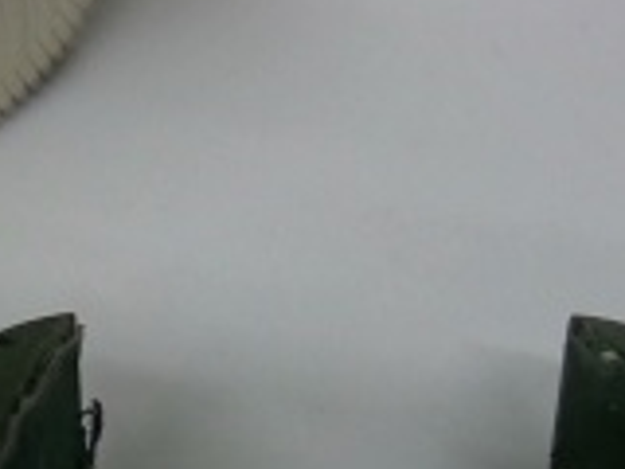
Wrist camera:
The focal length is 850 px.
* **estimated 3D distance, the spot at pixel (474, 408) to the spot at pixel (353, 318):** 2.2 cm
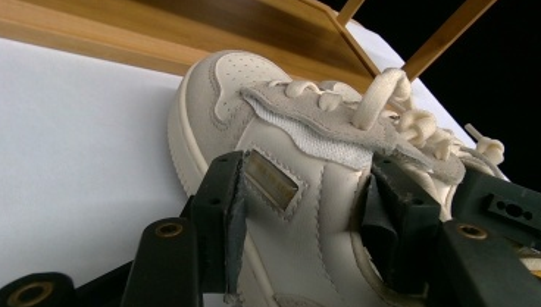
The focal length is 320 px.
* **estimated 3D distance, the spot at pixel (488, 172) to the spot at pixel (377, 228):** 8.7 cm
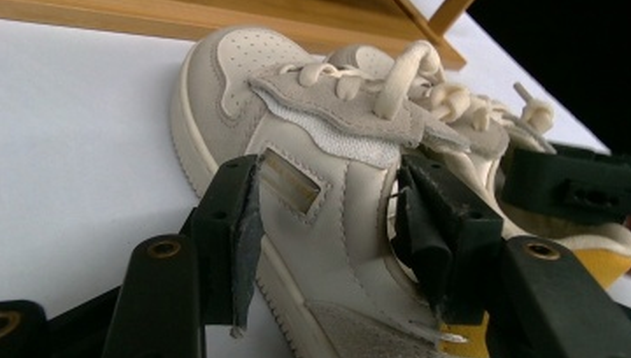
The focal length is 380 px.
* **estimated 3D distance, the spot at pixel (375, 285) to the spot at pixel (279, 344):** 5.0 cm
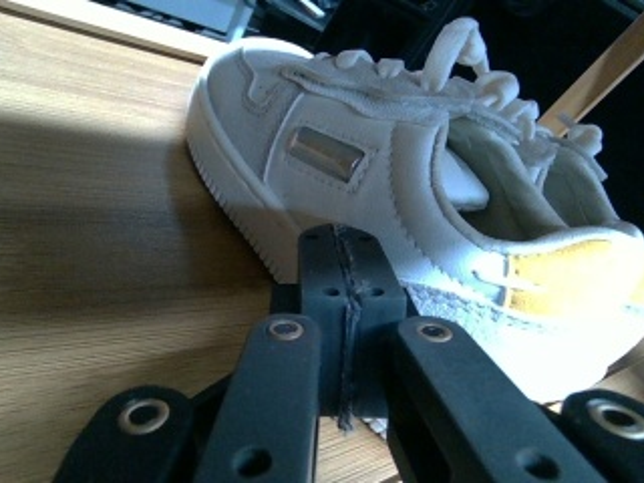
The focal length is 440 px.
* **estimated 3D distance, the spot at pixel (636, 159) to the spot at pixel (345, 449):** 113.6 cm
